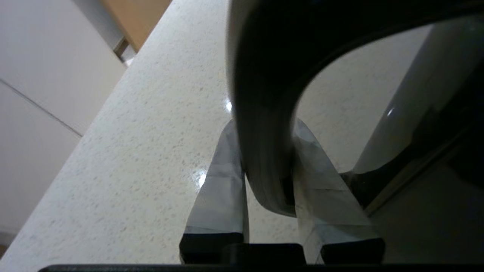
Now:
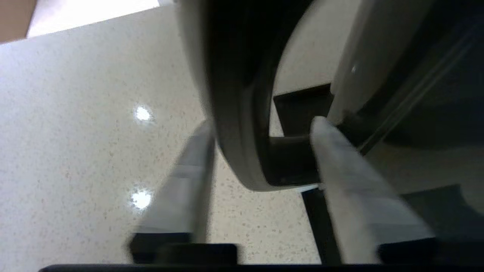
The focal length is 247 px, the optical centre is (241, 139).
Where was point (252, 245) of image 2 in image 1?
out of view
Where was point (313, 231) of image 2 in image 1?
out of view
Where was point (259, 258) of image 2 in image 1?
out of view
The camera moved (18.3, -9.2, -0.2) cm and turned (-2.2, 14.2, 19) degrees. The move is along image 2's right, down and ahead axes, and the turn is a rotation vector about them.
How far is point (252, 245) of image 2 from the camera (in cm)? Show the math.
In image 1: out of view, so can't triangulate
Depth by eye ≈ 21.9 cm
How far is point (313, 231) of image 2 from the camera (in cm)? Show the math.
In image 1: out of view, so can't triangulate
Depth by eye ≈ 21.5 cm
